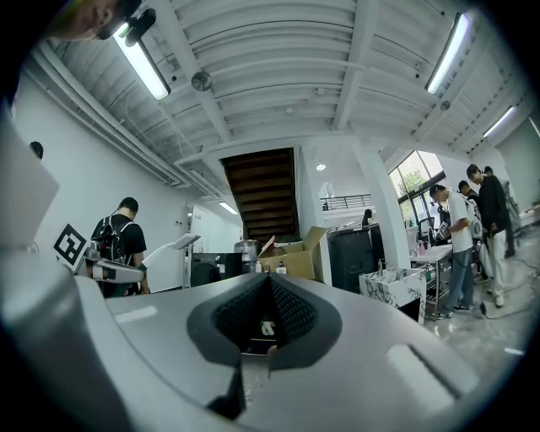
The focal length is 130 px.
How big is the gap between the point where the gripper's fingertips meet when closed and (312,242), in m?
1.287

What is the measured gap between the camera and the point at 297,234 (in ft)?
10.493

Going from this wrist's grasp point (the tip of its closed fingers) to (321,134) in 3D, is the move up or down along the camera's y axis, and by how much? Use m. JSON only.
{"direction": "up", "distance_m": 1.168}

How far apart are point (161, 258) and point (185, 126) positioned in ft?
7.721

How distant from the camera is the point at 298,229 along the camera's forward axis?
3.187m

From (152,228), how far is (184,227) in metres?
0.856

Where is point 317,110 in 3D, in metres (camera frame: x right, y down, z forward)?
(0.672, -1.434, 1.463)

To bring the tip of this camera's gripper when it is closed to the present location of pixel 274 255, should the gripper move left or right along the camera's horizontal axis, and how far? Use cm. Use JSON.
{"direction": "right", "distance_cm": 6.2}

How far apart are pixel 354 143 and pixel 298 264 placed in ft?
6.388

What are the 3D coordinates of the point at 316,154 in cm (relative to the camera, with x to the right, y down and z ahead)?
(202.9, -250.0, 508.8)

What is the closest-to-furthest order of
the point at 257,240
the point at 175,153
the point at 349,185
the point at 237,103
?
the point at 237,103 < the point at 175,153 < the point at 257,240 < the point at 349,185

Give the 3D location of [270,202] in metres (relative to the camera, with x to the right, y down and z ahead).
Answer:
(0.008, -0.211, 2.820)

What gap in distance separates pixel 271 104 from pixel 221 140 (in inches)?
36.25

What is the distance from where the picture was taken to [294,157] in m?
2.385

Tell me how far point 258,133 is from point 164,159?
1.792 m

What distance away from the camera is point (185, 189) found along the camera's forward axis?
9.150ft

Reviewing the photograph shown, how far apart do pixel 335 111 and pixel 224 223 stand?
434.6 centimetres

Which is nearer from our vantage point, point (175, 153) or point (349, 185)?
point (175, 153)

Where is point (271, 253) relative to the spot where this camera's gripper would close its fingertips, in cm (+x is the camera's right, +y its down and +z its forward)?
(2.2, 46.0, 143.8)

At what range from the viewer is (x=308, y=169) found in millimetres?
1699

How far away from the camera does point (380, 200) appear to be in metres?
1.294

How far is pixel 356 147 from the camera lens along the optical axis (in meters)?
1.618

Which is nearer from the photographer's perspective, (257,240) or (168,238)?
(168,238)

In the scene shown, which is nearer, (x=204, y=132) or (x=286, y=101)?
(x=286, y=101)

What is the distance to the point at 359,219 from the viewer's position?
586.2 cm

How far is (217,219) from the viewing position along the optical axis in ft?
13.276

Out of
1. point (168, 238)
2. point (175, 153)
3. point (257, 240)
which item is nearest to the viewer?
point (175, 153)
